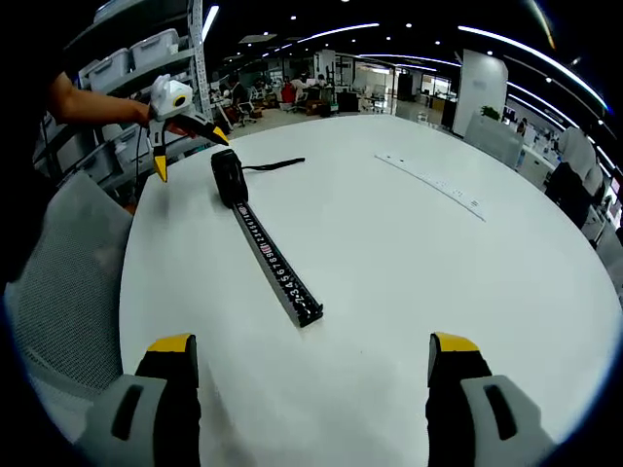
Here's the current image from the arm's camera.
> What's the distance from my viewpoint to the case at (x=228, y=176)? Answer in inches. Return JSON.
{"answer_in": 11.5}
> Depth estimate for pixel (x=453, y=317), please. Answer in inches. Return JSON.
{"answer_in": 6.8}
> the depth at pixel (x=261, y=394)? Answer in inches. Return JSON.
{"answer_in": 5.3}
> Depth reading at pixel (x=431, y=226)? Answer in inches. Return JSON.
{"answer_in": 10.8}
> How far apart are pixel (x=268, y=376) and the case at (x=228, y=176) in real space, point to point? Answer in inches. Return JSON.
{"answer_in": 11.0}
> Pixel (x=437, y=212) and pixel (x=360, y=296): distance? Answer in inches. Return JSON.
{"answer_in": 8.3}
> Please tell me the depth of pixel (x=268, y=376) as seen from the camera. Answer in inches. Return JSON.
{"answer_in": 5.8}
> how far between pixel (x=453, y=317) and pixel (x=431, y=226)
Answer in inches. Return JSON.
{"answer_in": 5.8}
